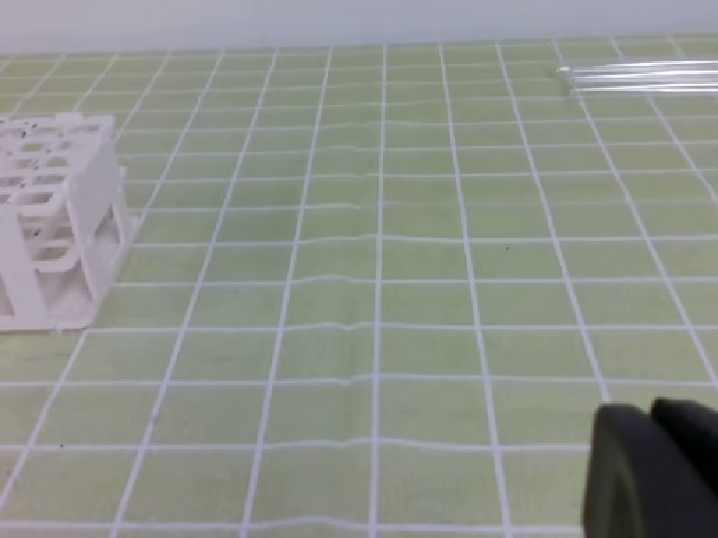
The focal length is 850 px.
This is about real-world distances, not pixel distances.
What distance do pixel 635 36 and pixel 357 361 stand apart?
1.574 ft

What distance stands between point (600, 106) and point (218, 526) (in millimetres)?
428

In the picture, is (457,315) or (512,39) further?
(512,39)

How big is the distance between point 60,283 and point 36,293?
0.012 m

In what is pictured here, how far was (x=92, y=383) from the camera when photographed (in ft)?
1.215

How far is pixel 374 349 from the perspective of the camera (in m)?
0.385

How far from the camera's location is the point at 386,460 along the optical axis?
326mm

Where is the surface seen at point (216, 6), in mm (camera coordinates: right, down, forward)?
(-124, -229, 744)

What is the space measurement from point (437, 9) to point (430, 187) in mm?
281

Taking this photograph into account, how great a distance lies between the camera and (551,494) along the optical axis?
1.020ft

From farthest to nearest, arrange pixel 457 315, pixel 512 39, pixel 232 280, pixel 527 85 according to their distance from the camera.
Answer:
pixel 512 39
pixel 527 85
pixel 232 280
pixel 457 315

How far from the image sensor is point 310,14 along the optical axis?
0.742 m

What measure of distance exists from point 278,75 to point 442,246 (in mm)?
290

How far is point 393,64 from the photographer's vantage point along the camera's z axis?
2.282 ft

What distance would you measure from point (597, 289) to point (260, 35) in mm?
446

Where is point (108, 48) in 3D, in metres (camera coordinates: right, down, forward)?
(-0.226, -0.199, 0.764)

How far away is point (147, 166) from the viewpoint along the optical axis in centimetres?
55.4

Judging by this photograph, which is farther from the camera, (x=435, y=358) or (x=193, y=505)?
(x=435, y=358)

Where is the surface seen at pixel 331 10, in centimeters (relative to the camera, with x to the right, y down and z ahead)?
(-2.4, -22.3, 73.9)

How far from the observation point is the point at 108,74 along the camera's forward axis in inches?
27.61

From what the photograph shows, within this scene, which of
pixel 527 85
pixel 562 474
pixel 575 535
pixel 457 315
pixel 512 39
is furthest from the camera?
pixel 512 39

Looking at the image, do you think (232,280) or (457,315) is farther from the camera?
(232,280)

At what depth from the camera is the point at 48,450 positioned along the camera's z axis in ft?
1.106
